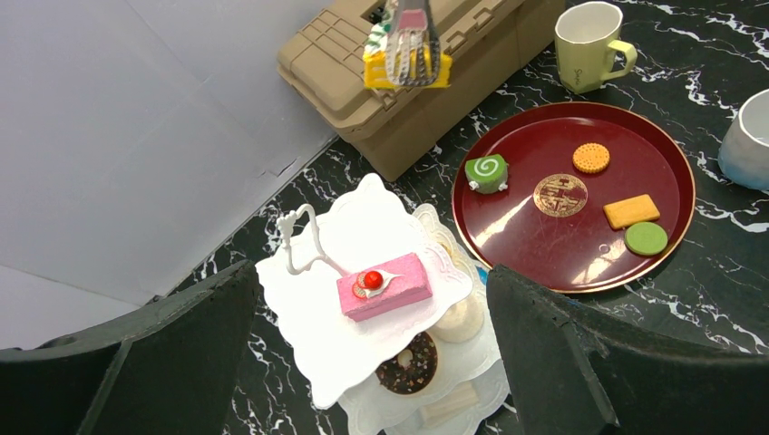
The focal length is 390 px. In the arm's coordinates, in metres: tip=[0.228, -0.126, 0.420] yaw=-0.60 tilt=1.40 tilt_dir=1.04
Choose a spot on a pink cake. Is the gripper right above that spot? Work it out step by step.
Pink cake: pixel (380, 289)
Spot straight below the gripper: (475, 369)
Gap right in the picture ≈ -0.042 m
Gap up in the picture ≈ 0.037 m
Picture right, in the arm's axes = (cos(yaw), sin(yaw)) = (cos(-0.60), sin(-0.60)) = (0.825, -0.565)
Picture up, in the arm's axes = (-sin(yaw), cos(yaw)) = (0.565, 0.825)
Move = gap right × picture right + gap up × picture up = -0.042 × (0.825, -0.565) + 0.037 × (0.565, 0.825) = (-0.014, 0.054) m
Target = tip + move = (0.228, -0.126) + (-0.014, 0.054) = (0.214, -0.072) m
Distance to move = √((-0.014)² + 0.054²) = 0.056 m
Lined up (within 0.02 m)? 0.056 ≥ 0.02, so no
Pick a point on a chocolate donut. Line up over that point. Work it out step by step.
Chocolate donut: pixel (404, 375)
Spot straight below the gripper: (475, 369)
Gap right in the picture ≈ -0.064 m
Gap up in the picture ≈ -0.005 m
Picture right, in the arm's axes = (cos(yaw), sin(yaw)) = (cos(-0.60), sin(-0.60)) = (0.825, -0.565)
Picture up, in the arm's axes = (-sin(yaw), cos(yaw)) = (0.565, 0.825)
Move = gap right × picture right + gap up × picture up = -0.064 × (0.825, -0.565) + (-0.005) × (0.565, 0.825) = (-0.056, 0.032) m
Target = tip + move = (0.228, -0.126) + (-0.056, 0.032) = (0.172, -0.094) m
Distance to move = √((-0.056)² + 0.032²) = 0.064 m
Lined up to begin with (within 0.02 m)? 0.064 ≥ 0.02, so no
